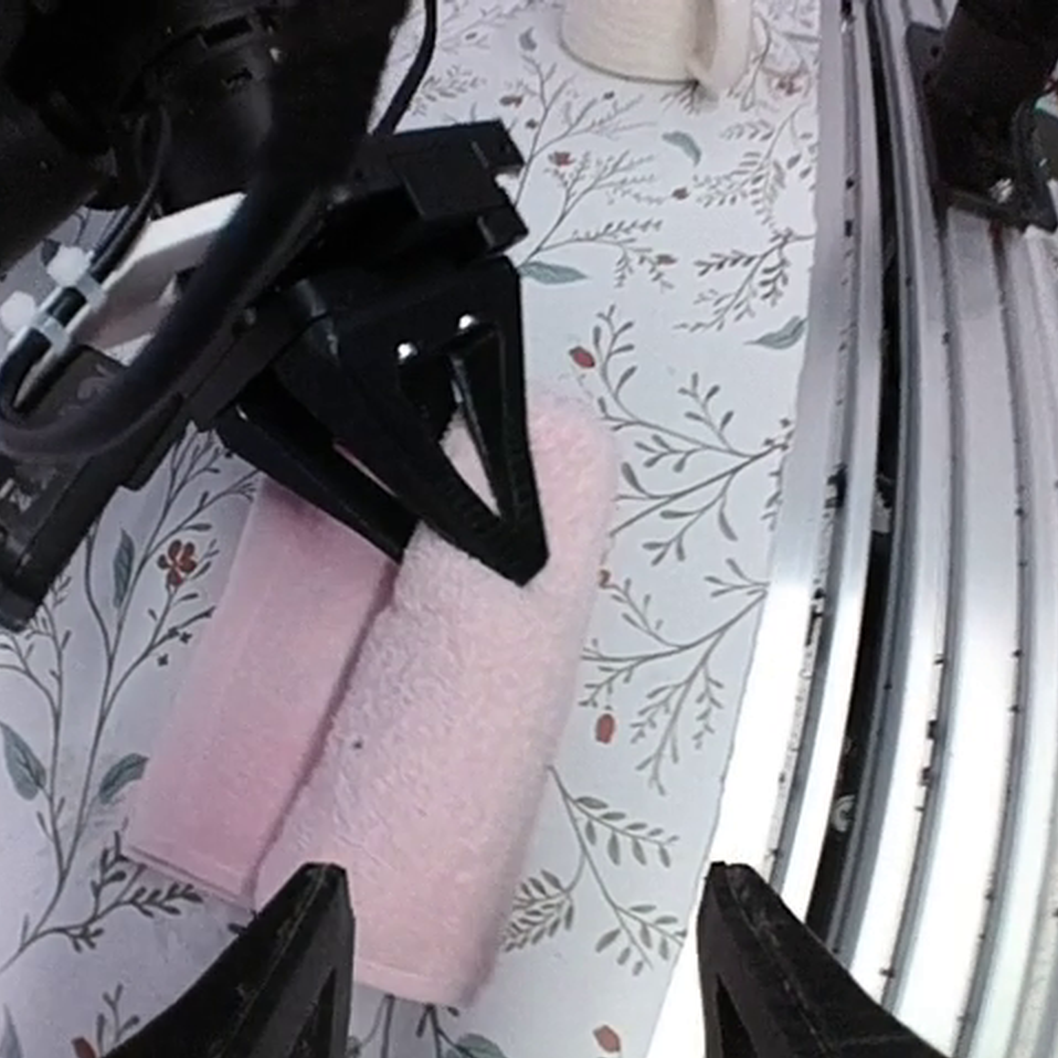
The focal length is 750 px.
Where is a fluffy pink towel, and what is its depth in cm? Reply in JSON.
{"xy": [420, 800], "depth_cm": 15.1}
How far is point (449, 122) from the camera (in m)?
0.330
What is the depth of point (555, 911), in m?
0.182
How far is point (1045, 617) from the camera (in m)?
0.208
